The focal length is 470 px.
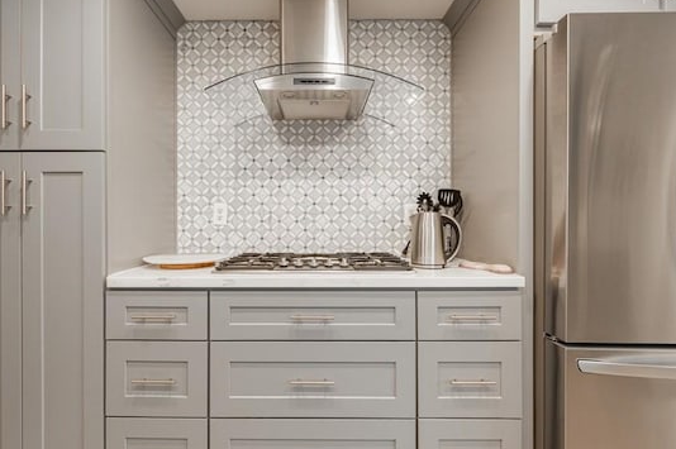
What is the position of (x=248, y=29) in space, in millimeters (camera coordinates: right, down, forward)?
(-468, -1017, 2426)

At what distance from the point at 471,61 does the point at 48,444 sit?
230cm

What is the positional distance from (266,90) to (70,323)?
3.78 feet

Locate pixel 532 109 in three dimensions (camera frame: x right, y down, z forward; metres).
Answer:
(0.70, -0.41, 1.73)

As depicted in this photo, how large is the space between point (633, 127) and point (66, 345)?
6.61ft

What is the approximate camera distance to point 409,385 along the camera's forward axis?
5.41ft

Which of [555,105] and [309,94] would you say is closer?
[555,105]

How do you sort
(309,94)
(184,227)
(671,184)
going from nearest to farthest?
(671,184) < (309,94) < (184,227)

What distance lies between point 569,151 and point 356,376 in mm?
1026

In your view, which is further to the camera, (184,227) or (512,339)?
(184,227)

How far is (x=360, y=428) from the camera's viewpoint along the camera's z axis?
1652mm

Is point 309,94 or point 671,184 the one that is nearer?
point 671,184

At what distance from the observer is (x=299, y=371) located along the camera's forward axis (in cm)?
164

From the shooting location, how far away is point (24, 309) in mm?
1609

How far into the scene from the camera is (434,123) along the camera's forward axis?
2.47 m

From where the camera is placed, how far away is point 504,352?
167 cm

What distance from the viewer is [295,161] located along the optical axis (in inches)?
96.2

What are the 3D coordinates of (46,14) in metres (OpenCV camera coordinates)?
(-1.04, -0.75, 1.61)

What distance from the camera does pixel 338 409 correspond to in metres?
1.65

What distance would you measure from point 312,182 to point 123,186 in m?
0.96

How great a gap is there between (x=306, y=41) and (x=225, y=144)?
71cm

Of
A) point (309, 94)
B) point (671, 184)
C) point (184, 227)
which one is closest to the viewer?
point (671, 184)

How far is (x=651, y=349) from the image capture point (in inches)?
60.3
